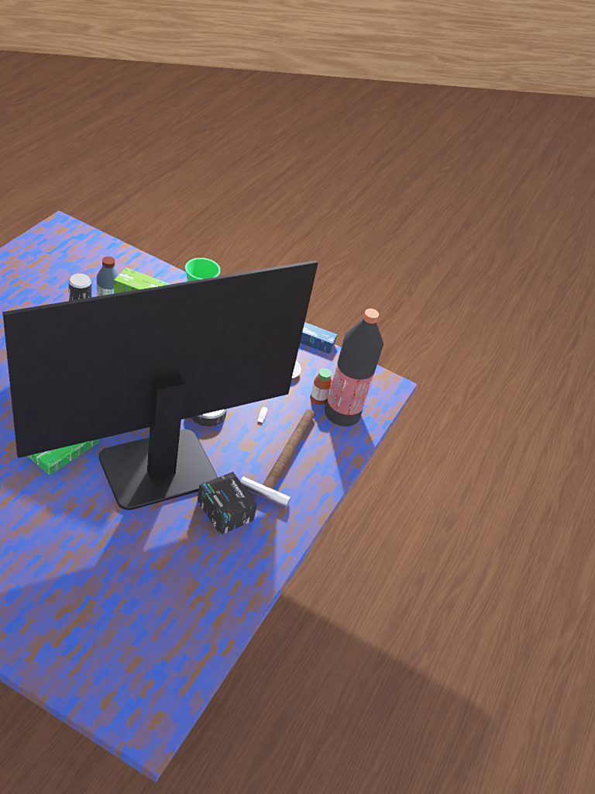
Under 10 ft from the camera, the bottle near column 321, row 387? Return a boolean.
Answer:
True
Of the monitor near column 153, row 371 and the hammer near column 280, row 466, which lies nearer to the camera?
Answer:
The monitor.
Camera distance of the box near column 226, row 502?
Answer:
5.6 ft.
Need the farther of point column 83, row 338 and point column 153, row 444 from the camera.
Answer:
Point column 153, row 444.
Camera distance of point column 283, row 288?
Answer:
5.2 ft.
Tell me whether point column 157, row 398 is closer to the camera than point column 39, row 714. Return a boolean.
Answer:
True
please estimate depth for point column 243, row 286
Answer:
5.1 ft.
How far does the camera sit from point column 261, row 320?
Answer:
5.4 ft.
